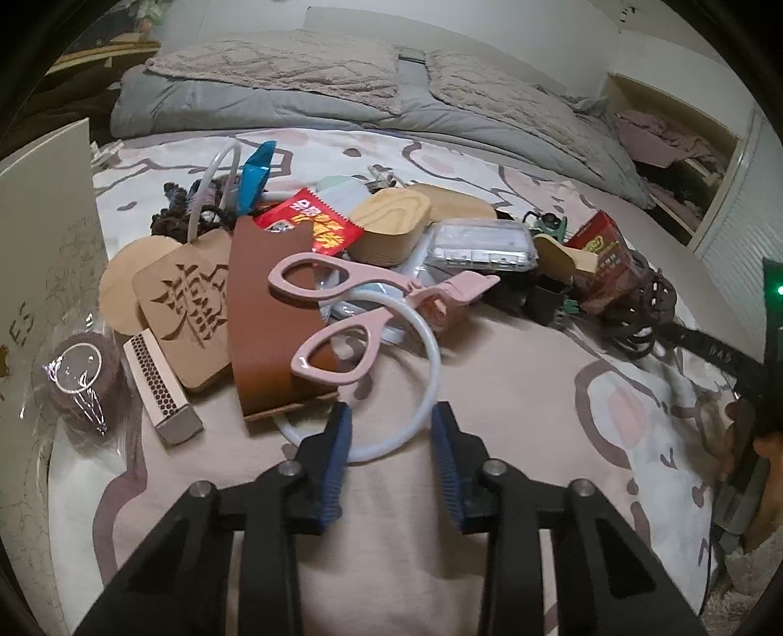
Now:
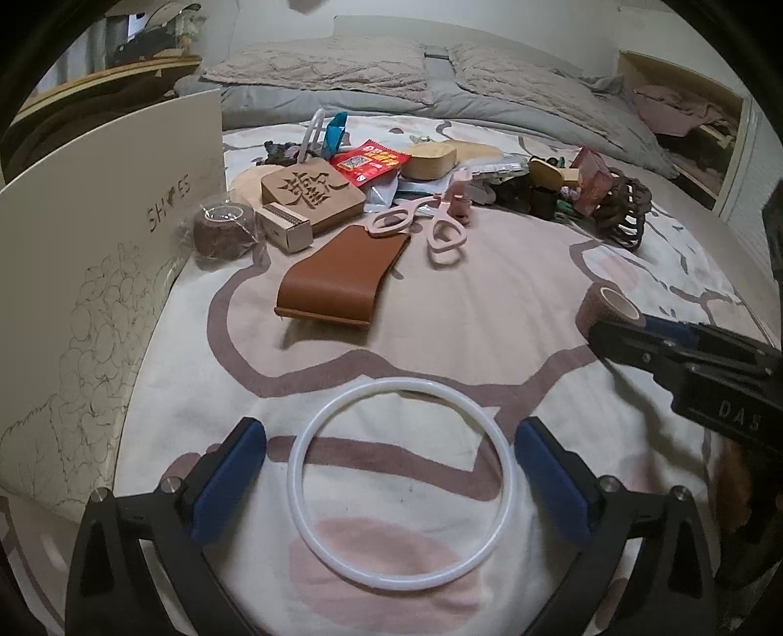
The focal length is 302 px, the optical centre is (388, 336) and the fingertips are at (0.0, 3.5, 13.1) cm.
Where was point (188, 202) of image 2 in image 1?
[35, 344]
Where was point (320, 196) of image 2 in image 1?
[214, 318]
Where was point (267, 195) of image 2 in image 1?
[142, 313]
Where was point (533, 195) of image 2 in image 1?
[534, 292]
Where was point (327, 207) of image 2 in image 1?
[220, 346]
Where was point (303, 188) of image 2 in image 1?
[189, 300]
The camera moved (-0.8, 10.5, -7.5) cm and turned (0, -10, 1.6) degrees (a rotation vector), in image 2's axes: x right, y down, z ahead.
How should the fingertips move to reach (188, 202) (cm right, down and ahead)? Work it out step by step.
In image 1: (35, 344)
Lens distortion: too large to triangulate
Estimated depth ≈ 16.4 cm
Right of the camera ≈ -14.3 cm
Down from the camera ≈ -9.6 cm
Offset = (right, down, depth) − fingertips = (-14.3, -9.6, 16.4) − (0.0, 3.5, 13.1) = (-14.3, -13.1, 3.3) cm
Between the fingers? no
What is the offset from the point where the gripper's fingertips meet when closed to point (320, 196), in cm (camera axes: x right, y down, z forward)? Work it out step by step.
In image 1: (214, 318)
Lens distortion: too large to triangulate
Estimated depth ≈ 21.8 cm
Right of the camera ≈ -5.4 cm
Down from the camera ≈ -11.2 cm
Offset = (right, down, depth) − fingertips = (-5.4, -11.2, 21.8) − (0.0, 3.5, 13.1) = (-5.4, -14.7, 8.7) cm
Between the fingers? no
